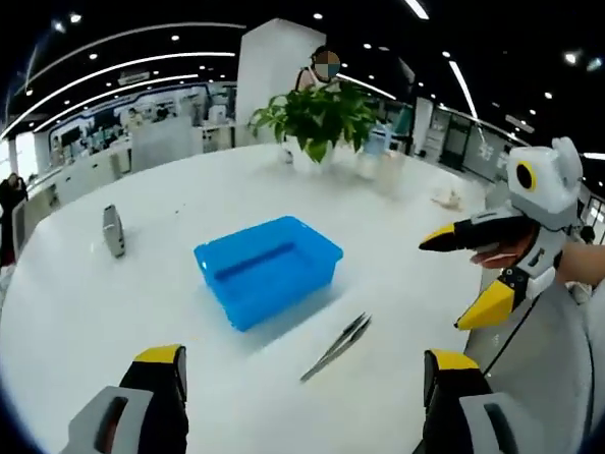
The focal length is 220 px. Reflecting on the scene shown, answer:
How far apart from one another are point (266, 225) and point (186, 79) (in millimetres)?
5206

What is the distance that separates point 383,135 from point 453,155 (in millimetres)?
5590

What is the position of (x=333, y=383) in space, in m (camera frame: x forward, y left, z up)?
(0.179, -0.032, -0.162)

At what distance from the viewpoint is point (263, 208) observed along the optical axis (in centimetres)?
48.7

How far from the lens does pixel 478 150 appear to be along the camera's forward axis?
396.1cm

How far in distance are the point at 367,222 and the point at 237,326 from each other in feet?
1.176

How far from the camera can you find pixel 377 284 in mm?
309

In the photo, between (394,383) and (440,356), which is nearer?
(440,356)

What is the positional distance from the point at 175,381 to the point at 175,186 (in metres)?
0.646

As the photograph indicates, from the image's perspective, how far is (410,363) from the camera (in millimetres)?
195

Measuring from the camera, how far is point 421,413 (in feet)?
0.449

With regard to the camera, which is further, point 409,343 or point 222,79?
point 222,79

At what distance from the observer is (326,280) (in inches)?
11.73

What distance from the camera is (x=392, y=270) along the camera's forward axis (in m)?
0.340

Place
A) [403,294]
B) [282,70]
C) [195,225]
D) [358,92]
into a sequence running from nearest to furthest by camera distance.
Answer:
1. [403,294]
2. [195,225]
3. [358,92]
4. [282,70]

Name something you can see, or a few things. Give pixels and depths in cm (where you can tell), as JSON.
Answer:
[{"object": "tweezers", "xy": [338, 344], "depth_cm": 22.1}, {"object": "desk", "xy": [123, 307]}, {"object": "plant", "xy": [316, 119], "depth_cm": 52.6}, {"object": "blue container", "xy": [267, 270], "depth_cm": 31.3}, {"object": "grey block", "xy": [113, 231]}]

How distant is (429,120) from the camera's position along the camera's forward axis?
4.648 meters

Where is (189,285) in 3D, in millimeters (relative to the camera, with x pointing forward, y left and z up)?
(274, 165, -82)
